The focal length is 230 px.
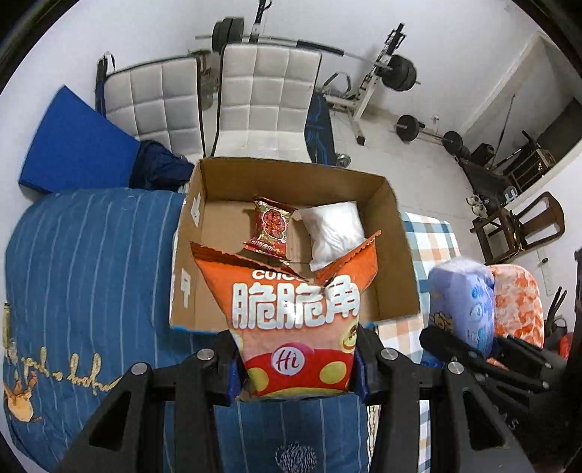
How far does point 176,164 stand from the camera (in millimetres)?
738

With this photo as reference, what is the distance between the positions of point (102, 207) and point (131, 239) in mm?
114

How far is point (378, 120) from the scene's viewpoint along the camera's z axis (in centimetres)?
204.3

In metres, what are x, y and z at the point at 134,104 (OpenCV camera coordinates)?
(-0.568, -0.488, 0.591)

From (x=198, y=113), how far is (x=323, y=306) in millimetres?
884

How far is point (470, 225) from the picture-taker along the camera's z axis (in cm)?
168.3

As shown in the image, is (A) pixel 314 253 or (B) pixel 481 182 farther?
(B) pixel 481 182

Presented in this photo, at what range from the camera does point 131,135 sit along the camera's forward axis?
0.678 meters

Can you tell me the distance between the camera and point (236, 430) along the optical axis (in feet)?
0.846

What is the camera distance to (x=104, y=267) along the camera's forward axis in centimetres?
31.6

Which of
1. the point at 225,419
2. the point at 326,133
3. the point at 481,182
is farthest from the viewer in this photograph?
the point at 481,182

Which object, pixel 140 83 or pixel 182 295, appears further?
pixel 140 83

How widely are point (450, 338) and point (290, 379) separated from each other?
0.127 meters

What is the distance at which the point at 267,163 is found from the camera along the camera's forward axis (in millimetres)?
363

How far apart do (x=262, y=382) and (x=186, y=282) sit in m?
0.268

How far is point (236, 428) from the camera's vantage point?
0.260 metres

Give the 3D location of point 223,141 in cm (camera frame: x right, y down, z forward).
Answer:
(-29.8, -42.1, 92.5)

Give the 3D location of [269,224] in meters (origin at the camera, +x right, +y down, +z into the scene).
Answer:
(-0.036, -0.021, 0.387)

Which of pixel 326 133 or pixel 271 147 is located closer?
pixel 271 147

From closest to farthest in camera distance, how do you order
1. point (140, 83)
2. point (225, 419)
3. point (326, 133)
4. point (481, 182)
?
point (225, 419)
point (140, 83)
point (326, 133)
point (481, 182)

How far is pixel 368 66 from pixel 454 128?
1.415 m

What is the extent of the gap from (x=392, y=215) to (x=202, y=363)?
382 mm

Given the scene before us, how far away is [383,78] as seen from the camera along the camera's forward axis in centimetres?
138.9
